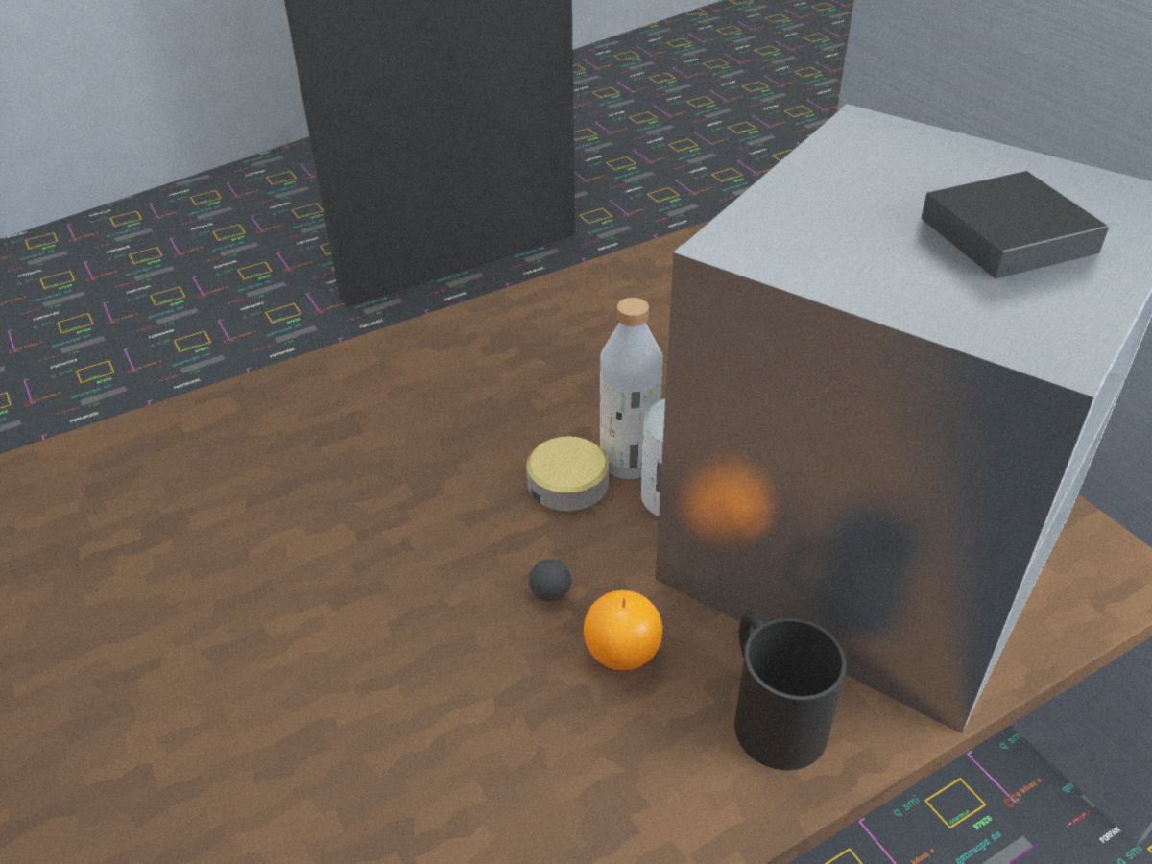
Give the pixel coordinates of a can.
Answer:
[567, 473]

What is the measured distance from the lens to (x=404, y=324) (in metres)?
1.357

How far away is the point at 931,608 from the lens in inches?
33.23

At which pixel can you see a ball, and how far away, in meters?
(549, 580), 0.991 meters

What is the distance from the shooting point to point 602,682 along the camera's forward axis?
3.109 feet

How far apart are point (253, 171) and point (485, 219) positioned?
881mm

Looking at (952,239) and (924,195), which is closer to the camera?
(952,239)

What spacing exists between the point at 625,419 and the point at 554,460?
8.8 centimetres

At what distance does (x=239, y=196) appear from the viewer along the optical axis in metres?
3.014

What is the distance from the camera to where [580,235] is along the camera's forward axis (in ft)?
9.298

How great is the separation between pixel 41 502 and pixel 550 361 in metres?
0.577

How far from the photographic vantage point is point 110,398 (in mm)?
2344

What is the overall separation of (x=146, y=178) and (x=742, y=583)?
2613 millimetres

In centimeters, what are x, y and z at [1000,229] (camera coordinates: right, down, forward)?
(30.4, -14.4, 77.0)

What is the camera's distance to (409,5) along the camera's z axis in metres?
2.246

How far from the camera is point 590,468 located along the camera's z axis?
1103 millimetres

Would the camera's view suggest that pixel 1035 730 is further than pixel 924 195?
Yes

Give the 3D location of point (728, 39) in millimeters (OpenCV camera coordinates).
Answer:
(540, -1392, 3826)

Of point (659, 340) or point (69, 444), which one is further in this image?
point (659, 340)
